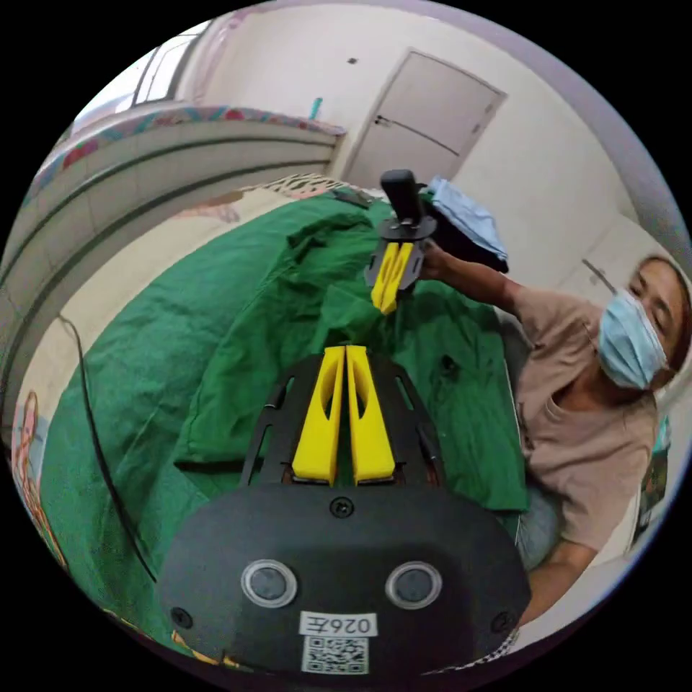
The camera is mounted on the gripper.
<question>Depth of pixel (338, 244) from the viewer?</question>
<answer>About 481 millimeters.</answer>
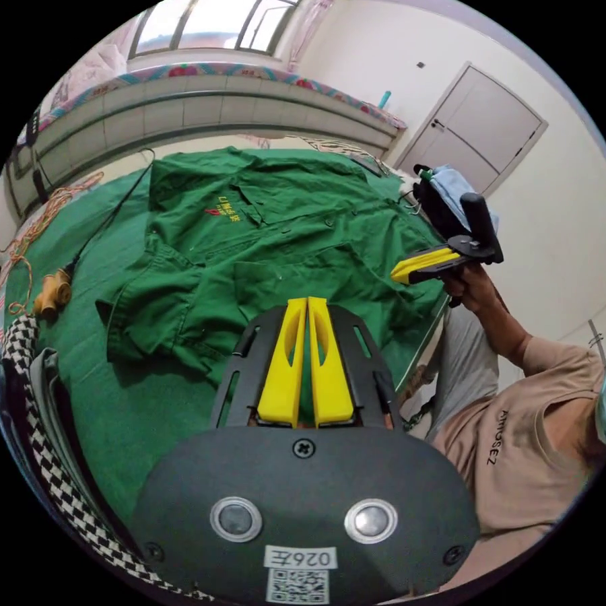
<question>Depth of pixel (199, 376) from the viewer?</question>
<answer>About 231 millimeters.</answer>
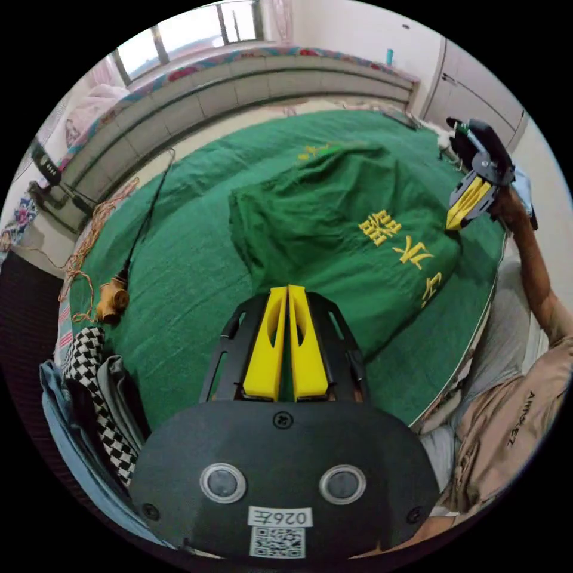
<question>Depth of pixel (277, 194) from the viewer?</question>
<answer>About 246 millimeters.</answer>
